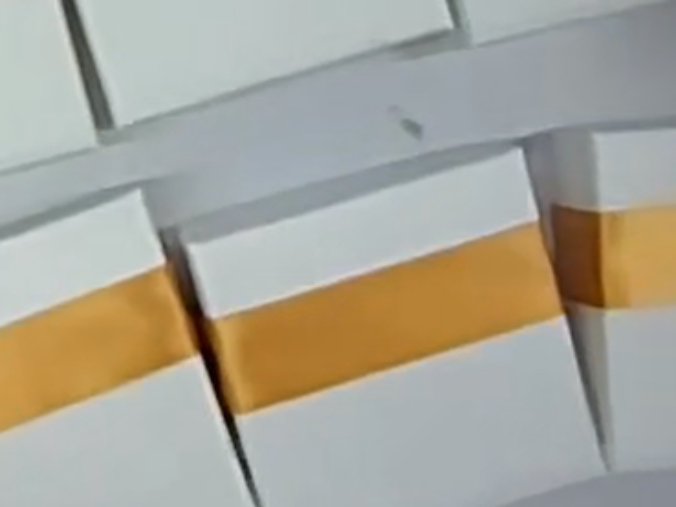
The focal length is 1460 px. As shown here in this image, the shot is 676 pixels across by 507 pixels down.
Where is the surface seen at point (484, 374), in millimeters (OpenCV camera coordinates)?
(29, 24, 301)

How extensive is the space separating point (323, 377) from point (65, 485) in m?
0.056

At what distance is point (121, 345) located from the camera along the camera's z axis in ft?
0.955

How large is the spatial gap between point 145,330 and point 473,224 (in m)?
0.069

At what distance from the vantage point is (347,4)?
0.289m

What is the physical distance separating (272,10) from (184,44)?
0.062 feet

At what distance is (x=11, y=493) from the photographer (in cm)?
28.7

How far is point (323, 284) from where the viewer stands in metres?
0.296

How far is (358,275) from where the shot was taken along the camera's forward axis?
29.6 cm

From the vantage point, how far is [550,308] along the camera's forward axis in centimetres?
30.0

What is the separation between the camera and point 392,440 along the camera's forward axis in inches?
11.79

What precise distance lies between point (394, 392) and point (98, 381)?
60mm

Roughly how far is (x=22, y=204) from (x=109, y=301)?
0.034 m

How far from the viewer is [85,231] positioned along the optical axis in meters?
0.283

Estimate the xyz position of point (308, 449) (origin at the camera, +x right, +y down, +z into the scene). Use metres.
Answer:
(-0.006, 0.039, 0.297)

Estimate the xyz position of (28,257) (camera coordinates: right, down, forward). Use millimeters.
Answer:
(-60, 1, 282)

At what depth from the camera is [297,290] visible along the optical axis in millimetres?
295

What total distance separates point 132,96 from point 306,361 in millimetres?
65
